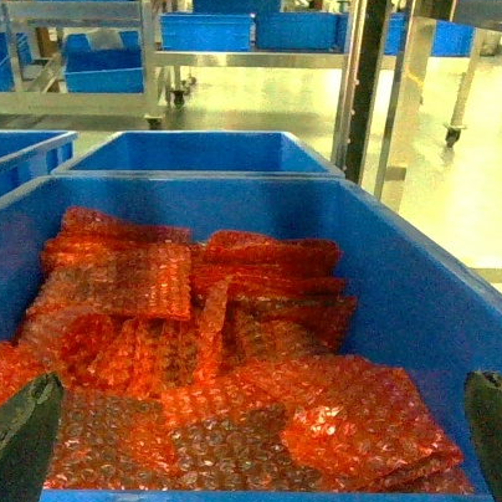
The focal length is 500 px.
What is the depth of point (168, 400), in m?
0.305
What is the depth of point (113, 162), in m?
0.853
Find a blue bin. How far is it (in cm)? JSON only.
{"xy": [129, 152], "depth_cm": 97.7}
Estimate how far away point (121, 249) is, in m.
0.512
